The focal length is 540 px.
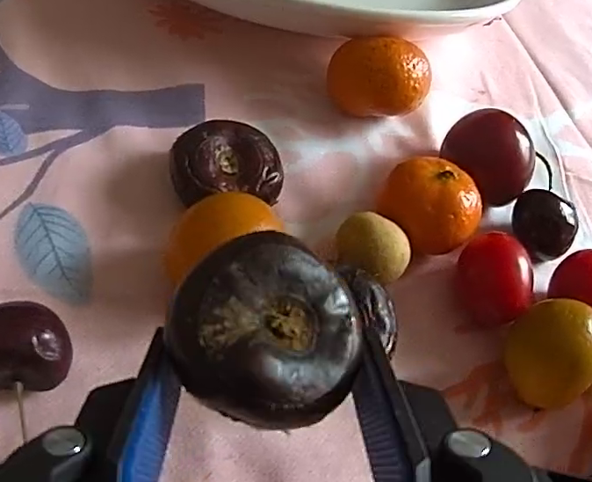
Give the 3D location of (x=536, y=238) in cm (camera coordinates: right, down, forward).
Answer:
(9.5, 0.0, 19.9)

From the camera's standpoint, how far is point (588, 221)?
0.23 metres

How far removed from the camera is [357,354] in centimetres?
11.1

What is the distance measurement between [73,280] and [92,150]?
0.188 feet

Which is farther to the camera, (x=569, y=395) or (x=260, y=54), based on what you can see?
(x=260, y=54)

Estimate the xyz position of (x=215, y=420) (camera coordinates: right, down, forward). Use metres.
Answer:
(-0.023, 0.054, 0.153)

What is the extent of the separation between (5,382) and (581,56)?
36.4 centimetres

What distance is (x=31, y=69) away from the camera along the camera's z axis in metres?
0.22

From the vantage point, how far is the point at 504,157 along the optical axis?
19.8cm

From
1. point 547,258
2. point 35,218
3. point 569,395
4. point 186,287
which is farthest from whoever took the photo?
point 547,258

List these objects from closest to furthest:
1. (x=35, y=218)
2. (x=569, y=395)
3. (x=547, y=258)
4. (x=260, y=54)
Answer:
(x=569, y=395) < (x=35, y=218) < (x=547, y=258) < (x=260, y=54)

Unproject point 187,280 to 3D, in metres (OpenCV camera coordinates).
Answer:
(-0.022, 0.008, 0.108)

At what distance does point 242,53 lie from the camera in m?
0.24

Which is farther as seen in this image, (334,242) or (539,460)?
(334,242)

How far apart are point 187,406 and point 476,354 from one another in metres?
0.10

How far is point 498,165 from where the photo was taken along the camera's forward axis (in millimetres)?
199

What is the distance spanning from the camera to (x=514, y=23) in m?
0.32

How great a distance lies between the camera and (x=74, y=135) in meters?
0.20

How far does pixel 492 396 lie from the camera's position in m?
0.17

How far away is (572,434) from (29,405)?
18.2 cm

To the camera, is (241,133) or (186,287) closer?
(186,287)

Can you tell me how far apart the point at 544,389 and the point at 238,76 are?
18.0cm

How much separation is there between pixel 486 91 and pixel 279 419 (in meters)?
0.23
